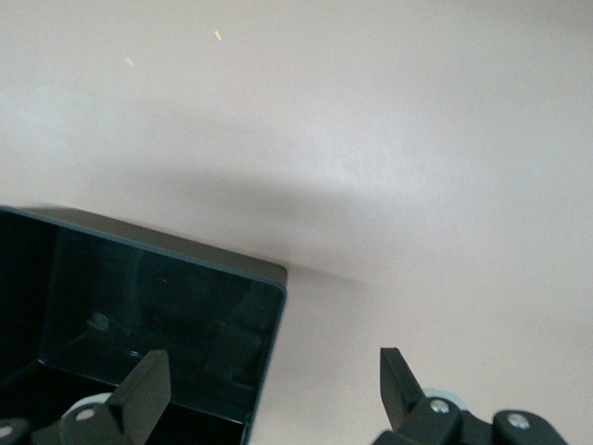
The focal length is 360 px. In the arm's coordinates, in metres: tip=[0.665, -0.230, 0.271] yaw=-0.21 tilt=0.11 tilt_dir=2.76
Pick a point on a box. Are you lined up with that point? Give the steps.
Box: pixel (99, 291)
Going straight down, the gripper lands at: (311, 250)
Offset right in the image ≈ -0.282 m
Offset up in the image ≈ -0.055 m
Image right, in the arm's axes = (cos(yaw), sin(yaw)) = (cos(-0.21), sin(-0.21)) = (0.978, -0.208)
Image up, in the arm's axes = (-sin(yaw), cos(yaw)) = (0.208, 0.978)
Move = offset right · image right + offset up · image up = -0.282 · (0.978, -0.208) + (-0.055) · (0.208, 0.978) = (-0.287, 0.005) m
New position = tip + move = (0.665, -0.230) + (-0.287, 0.005) = (0.378, -0.225) m
Length of the move = √((-0.287)² + 0.005²) = 0.287 m
Lined up (within 0.02 m)? 0.287 ≥ 0.02, so no
